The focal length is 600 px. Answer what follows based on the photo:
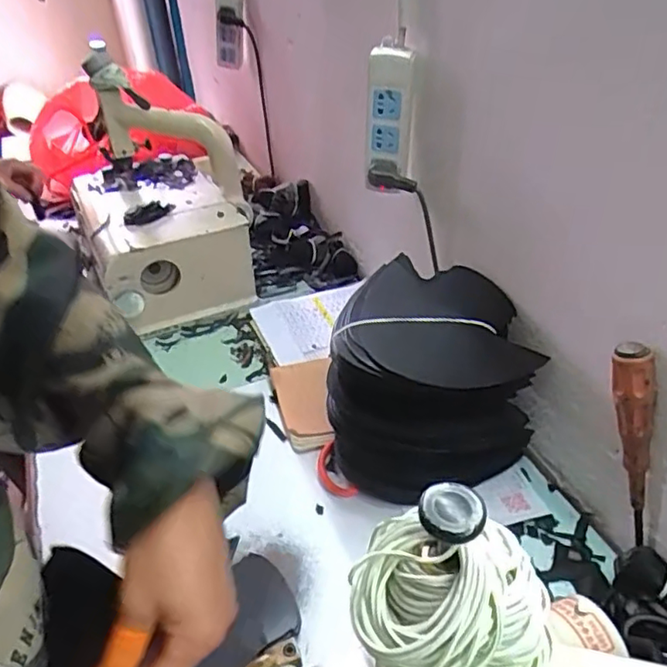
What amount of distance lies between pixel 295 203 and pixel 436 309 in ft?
1.957

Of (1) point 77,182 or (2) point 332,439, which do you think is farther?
(1) point 77,182

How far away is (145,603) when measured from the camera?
13.06 inches

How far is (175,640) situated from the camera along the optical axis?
33.4 cm

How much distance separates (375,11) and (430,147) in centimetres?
15.5

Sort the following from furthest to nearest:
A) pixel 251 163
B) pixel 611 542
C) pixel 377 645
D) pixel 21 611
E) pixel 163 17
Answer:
pixel 163 17 → pixel 251 163 → pixel 611 542 → pixel 21 611 → pixel 377 645

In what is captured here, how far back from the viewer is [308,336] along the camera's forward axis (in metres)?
0.860

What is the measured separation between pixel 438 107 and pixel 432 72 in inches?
1.81

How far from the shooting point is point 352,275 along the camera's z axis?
1002 mm

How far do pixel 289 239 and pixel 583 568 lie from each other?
65.8cm

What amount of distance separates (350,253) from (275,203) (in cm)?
22.3

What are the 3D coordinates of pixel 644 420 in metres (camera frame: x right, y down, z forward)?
(0.260, 0.073, 0.499)

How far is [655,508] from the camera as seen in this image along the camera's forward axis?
0.543 meters

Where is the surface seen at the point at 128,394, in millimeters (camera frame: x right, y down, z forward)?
(-120, 35, 349)

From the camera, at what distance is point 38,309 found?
0.361m

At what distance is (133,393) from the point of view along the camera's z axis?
35.0cm

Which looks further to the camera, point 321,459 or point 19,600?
point 321,459

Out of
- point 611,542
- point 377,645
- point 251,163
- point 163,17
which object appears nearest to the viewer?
point 377,645

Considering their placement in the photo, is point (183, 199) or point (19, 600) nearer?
point (19, 600)

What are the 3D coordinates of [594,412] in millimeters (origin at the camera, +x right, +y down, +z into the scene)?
(262, 80, 599)

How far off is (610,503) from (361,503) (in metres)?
0.256

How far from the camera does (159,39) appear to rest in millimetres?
2344

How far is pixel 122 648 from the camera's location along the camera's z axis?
13.21 inches
